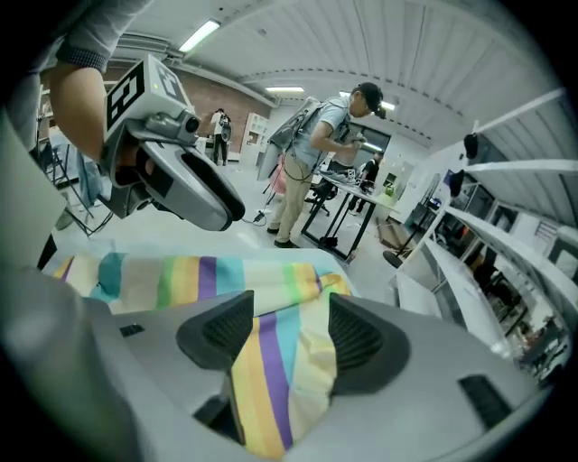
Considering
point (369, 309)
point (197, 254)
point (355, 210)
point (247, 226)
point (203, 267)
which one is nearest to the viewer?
point (369, 309)

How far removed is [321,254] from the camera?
313 mm

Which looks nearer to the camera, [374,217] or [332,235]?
[332,235]

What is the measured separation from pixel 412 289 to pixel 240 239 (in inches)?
71.01

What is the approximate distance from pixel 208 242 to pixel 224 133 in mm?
3683

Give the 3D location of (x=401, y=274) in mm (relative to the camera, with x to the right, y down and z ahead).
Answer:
(1216, 518, 1214)

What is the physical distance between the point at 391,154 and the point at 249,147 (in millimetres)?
4542

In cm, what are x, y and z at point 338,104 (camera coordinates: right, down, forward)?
(31.1, -81.1, 68.5)

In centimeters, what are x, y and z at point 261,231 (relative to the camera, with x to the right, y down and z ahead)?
(-32.3, 4.1, 148.8)

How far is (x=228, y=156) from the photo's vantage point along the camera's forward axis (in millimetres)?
4106

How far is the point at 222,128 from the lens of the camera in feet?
10.131

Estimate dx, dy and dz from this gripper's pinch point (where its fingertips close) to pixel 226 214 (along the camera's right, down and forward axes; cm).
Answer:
(-4.7, -6.4, 0.2)

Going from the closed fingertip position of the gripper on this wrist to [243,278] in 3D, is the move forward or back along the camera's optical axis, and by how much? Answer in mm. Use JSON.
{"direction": "forward", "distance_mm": 64}

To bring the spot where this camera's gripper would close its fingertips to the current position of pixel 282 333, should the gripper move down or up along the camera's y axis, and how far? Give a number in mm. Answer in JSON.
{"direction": "down", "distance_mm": 82}

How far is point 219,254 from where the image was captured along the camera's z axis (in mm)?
224

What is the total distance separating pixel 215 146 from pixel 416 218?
19.650ft

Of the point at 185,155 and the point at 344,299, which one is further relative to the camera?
the point at 185,155

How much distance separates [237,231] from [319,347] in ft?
4.492

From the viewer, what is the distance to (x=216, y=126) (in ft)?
9.899

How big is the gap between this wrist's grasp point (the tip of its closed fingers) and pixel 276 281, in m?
0.083

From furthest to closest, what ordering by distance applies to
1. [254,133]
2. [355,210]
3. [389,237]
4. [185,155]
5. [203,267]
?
[254,133] > [355,210] > [389,237] > [203,267] > [185,155]

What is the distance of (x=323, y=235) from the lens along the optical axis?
183.6cm

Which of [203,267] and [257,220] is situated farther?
[257,220]

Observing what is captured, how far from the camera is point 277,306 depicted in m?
0.164

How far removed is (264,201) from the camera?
216.9cm

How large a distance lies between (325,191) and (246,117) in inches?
180.82

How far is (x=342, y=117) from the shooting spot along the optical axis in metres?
0.701
